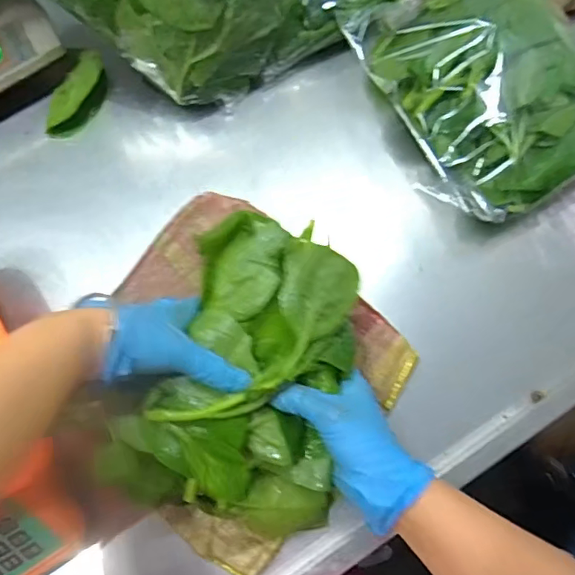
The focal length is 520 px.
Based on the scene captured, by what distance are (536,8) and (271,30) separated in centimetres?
24.7

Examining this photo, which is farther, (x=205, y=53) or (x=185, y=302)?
(x=205, y=53)

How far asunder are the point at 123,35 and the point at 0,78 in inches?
5.08

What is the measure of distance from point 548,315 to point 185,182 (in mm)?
387

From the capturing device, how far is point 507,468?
1151 mm

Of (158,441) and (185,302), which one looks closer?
(158,441)

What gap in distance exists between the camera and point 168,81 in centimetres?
53.0

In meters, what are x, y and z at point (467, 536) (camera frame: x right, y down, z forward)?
(0.113, 0.158, 0.320)

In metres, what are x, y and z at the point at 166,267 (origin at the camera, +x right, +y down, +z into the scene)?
(-0.117, -0.017, 0.495)

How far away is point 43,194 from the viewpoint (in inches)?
20.49

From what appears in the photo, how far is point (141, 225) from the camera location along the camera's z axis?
517 millimetres

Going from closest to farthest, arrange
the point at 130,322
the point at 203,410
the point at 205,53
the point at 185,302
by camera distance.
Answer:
the point at 130,322 < the point at 203,410 < the point at 185,302 < the point at 205,53

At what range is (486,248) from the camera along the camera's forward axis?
1.853 feet

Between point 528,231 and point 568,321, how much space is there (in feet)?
0.327

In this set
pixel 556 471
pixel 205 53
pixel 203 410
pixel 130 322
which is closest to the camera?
pixel 130 322

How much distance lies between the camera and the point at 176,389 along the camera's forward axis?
0.366m

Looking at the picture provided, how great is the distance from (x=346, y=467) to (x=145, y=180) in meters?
0.351

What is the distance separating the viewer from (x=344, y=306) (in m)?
0.400

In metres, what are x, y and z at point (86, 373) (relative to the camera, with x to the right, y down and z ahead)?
(-0.122, 0.053, 0.304)

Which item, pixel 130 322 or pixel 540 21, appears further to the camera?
pixel 540 21

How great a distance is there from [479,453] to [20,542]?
1.242 ft

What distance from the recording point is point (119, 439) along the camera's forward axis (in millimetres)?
345

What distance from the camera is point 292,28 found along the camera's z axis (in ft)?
1.855
